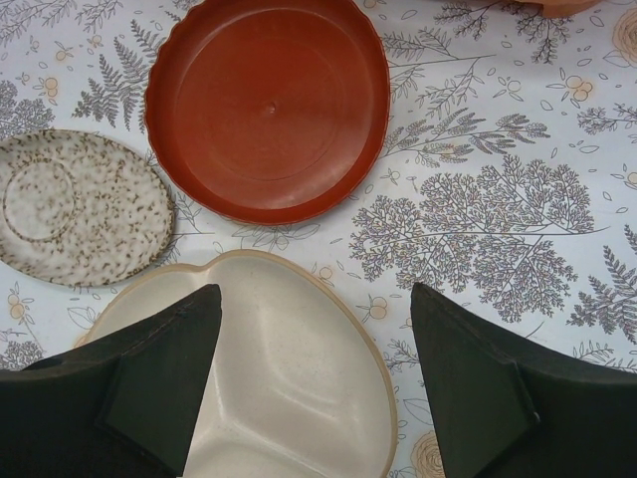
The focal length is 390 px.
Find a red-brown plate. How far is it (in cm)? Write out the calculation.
Position in the image: (269, 90)
Edges: (146, 112), (388, 112)
Apparent size = 388 - 146 = 242 px
Physical size ≈ 17.0 cm
Distance = focal length × physical size / apparent size = 390 × 17.0 / 242 = 27.4 cm
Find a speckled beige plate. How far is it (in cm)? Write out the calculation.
Position in the image: (87, 219)
Edges: (86, 132), (86, 285)
Apparent size = 285 - 132 = 153 px
Physical size ≈ 11.6 cm
Distance = focal length × physical size / apparent size = 390 × 11.6 / 153 = 29.6 cm
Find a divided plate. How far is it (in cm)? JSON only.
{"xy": [300, 405], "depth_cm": 24.8}
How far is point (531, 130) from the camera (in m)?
0.254
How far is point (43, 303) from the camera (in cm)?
30.3
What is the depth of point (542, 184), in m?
0.251
